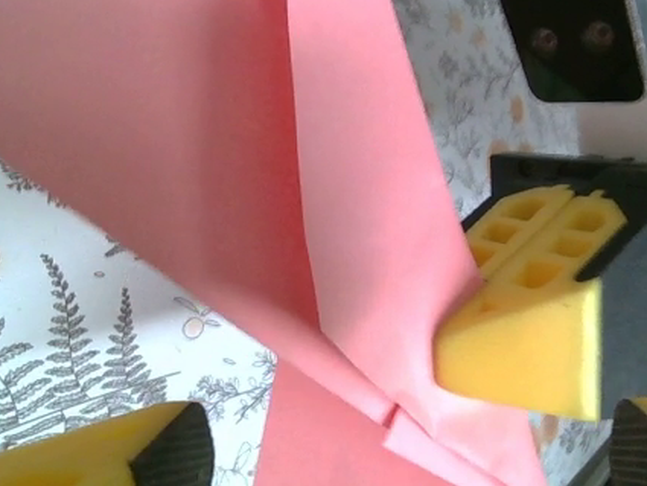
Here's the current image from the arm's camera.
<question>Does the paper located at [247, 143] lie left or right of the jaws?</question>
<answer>left</answer>
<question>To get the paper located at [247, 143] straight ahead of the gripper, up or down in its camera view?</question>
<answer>up</answer>
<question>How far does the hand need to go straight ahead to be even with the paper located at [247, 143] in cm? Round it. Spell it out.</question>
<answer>two centimetres</answer>
